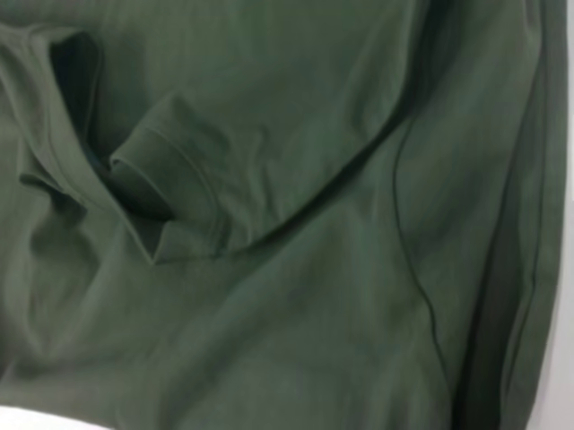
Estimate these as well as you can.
What is the depth value of pixel 539,67? Use centimetres.
~21.5 cm
What is the depth value of pixel 15,321? Use centimetres.
~33.6 cm
What is the depth value of pixel 526,30? Use centimetres.
~21.8 cm
